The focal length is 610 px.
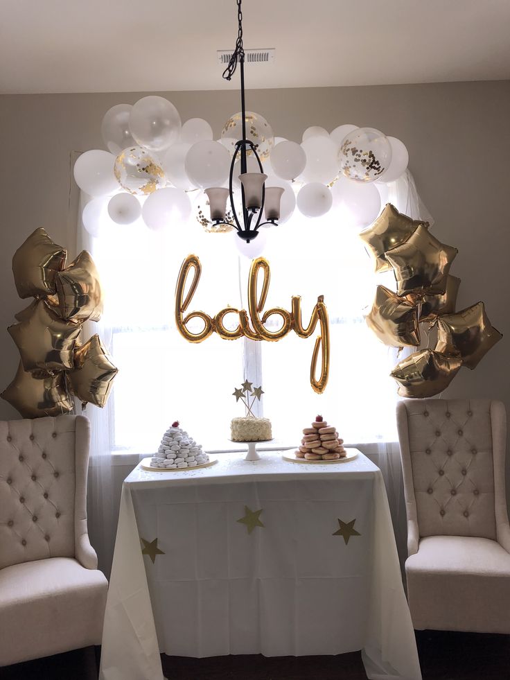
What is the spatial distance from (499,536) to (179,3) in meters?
2.64

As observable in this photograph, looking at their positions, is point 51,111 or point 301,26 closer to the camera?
point 301,26

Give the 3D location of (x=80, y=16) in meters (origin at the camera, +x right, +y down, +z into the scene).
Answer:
(-0.71, -1.31, 2.48)

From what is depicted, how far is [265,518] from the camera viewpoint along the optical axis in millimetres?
2598

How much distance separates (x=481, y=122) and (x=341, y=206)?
113cm

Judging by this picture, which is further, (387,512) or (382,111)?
(382,111)

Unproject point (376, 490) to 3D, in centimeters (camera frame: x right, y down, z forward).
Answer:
(51, 64, 258)

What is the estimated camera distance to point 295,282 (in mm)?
3283

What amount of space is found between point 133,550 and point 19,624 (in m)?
0.48

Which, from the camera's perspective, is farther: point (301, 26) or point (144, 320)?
point (144, 320)

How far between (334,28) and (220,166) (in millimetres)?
943

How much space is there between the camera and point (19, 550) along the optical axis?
2715 mm

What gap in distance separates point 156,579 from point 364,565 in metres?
0.88

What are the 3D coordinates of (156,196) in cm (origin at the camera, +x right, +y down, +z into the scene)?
(-41, -60, 257)

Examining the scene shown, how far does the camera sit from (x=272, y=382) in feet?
10.9

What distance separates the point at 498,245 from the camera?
10.8ft

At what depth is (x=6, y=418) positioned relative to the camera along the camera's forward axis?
3.21 m

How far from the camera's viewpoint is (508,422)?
331cm

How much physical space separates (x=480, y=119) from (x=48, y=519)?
299 cm

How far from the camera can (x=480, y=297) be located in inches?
130

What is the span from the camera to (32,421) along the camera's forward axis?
2893mm
